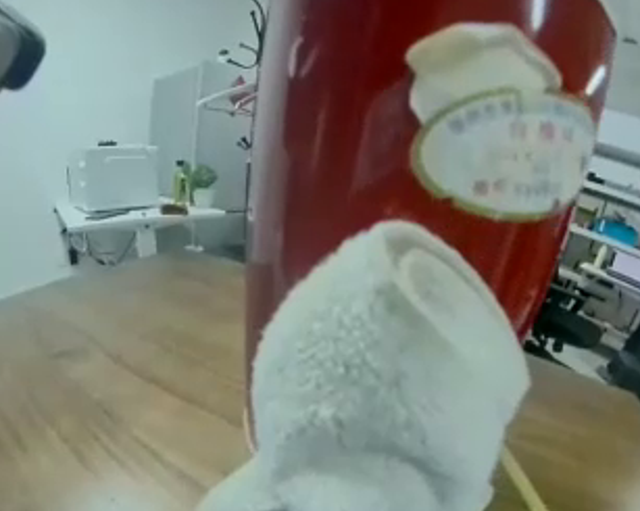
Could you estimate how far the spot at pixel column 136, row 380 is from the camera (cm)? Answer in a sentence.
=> In camera coordinates, the spot at pixel column 136, row 380 has a depth of 27.3 centimetres.
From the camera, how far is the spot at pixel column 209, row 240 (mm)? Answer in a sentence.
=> In this image, the depth of the spot at pixel column 209, row 240 is roughly 1891 millimetres.
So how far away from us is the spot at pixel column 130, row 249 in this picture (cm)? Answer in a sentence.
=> Seen from the camera, the spot at pixel column 130, row 249 lies at a depth of 135.4 centimetres.
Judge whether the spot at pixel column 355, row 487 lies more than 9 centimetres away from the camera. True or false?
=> False.
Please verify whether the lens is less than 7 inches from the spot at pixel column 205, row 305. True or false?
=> False.
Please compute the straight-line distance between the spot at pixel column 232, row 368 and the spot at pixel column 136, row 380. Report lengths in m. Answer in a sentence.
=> Measured in 3D, the distance from the spot at pixel column 232, row 368 to the spot at pixel column 136, row 380 is 0.098 metres.
